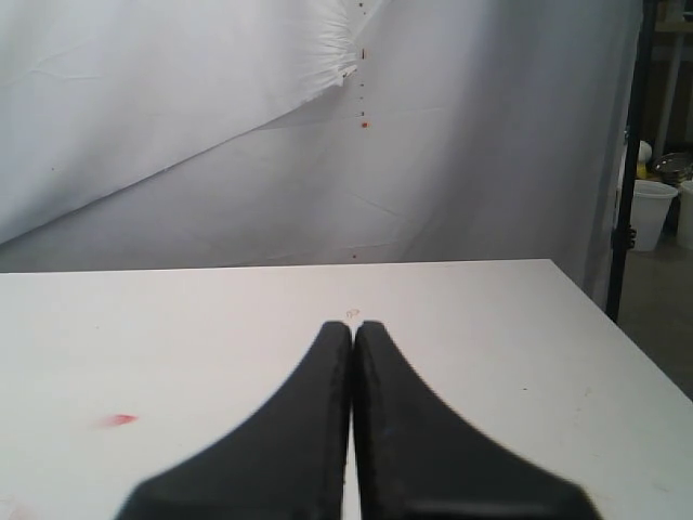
**Question:** What's the camera's distance to the spot at [436, 375]?
**Answer:** 508 millimetres or so.

**Question:** Checking: how far is the spot at [422, 329] from my camera right now?
**Answer:** I'd estimate 582 millimetres.

**Question:** So how far away from us is the spot at [225, 488] in this picture?
**Answer:** Approximately 55 millimetres.

**Question:** Tell me the distance between the spot at [240, 200] and the spot at [422, 329].
**Answer:** Estimated: 548 millimetres.

**Question:** Depth to the spot at [33, 415], please.
**Answer:** I'd say 453 millimetres.

**Question:** Pick the farther one: the spot at [690, 202] or the spot at [240, 200].
**Answer:** The spot at [690, 202], by depth.

